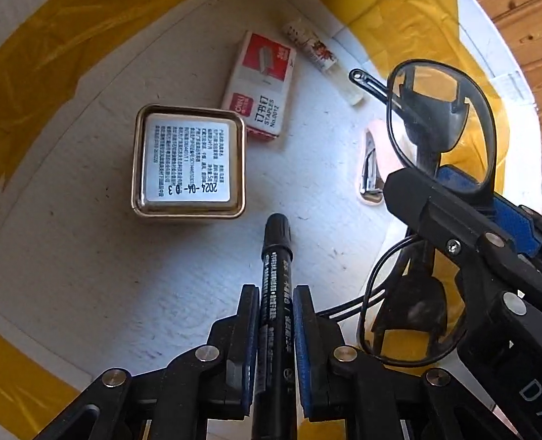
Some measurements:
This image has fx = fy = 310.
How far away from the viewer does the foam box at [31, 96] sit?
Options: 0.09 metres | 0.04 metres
0.09 metres
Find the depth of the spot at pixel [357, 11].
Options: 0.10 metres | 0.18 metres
0.18 metres
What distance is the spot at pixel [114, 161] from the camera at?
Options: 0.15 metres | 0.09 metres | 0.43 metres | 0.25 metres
0.15 metres
